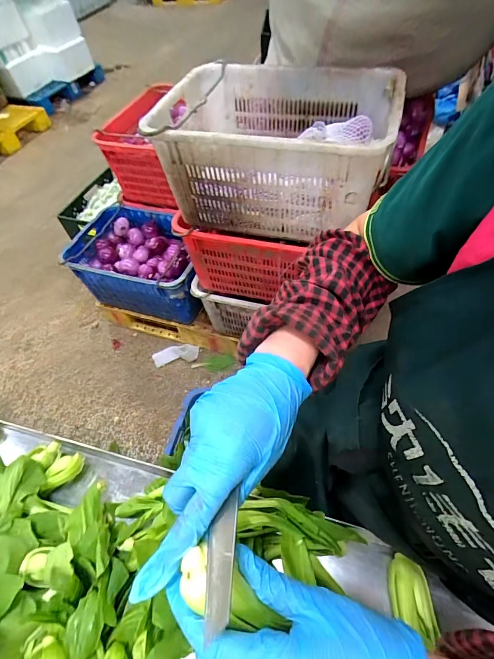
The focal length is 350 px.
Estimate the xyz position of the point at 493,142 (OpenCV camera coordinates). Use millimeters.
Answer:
(140, -106, 196)

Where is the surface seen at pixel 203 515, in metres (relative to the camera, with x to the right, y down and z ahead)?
(-0.028, 0.119, 0.219)

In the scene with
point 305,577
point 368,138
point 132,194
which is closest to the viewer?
point 305,577

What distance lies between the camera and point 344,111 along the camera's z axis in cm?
101.6

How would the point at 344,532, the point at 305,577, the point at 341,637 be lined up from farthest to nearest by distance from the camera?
the point at 344,532 → the point at 305,577 → the point at 341,637

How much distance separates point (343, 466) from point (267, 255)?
28.65 inches

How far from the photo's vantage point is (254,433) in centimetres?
24.5

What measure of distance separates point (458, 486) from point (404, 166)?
118.3cm

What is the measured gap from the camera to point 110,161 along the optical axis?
1.515m

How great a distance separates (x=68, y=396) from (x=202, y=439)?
5.062 ft

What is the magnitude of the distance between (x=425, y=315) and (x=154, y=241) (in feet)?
4.771

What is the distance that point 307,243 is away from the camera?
3.152ft

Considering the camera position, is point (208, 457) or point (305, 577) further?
point (305, 577)

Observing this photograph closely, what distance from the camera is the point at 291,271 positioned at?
3.444ft

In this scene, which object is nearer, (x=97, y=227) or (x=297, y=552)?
(x=297, y=552)

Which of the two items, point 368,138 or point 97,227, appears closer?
point 368,138

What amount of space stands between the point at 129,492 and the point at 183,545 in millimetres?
347

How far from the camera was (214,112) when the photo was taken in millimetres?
1069

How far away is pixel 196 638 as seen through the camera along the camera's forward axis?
0.194 m

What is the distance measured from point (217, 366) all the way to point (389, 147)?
1104mm

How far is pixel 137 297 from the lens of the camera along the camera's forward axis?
4.812ft

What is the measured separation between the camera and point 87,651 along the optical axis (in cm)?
36.8

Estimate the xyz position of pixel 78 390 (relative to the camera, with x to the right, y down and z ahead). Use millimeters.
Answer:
(-763, 276, 1578)
